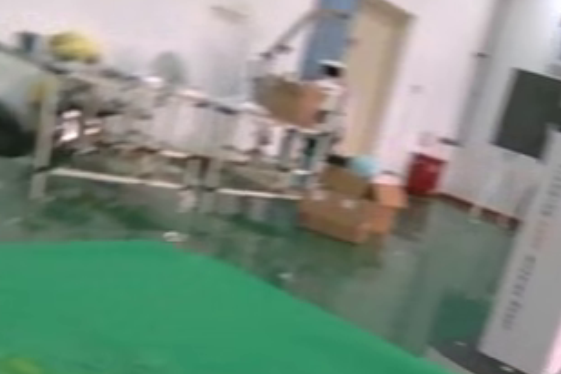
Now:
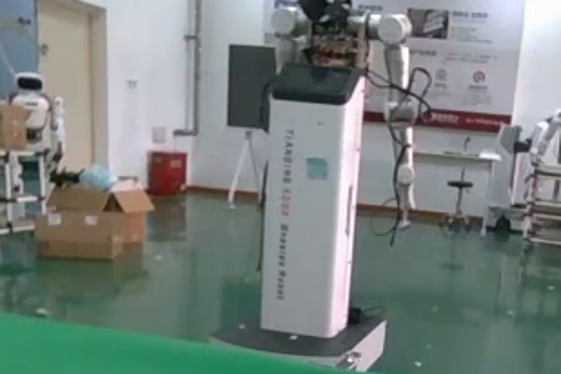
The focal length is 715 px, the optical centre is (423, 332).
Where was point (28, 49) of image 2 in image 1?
[338, 41]
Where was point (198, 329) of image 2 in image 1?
[412, 331]
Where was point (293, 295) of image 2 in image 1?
[520, 328]
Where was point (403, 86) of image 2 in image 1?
out of view
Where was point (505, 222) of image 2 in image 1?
out of view
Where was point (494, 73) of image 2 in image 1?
out of view
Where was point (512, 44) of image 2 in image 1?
out of view
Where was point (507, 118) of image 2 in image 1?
out of view
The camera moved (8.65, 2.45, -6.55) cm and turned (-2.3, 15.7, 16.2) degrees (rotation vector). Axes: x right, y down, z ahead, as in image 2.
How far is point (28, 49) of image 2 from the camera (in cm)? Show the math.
In image 1: (338, 41)
Lens distortion: too large to triangulate
Depth by eye ≈ 552.9 cm
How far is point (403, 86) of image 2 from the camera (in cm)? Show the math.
In image 1: out of view, so can't triangulate
Depth by eye ≈ 262.2 cm
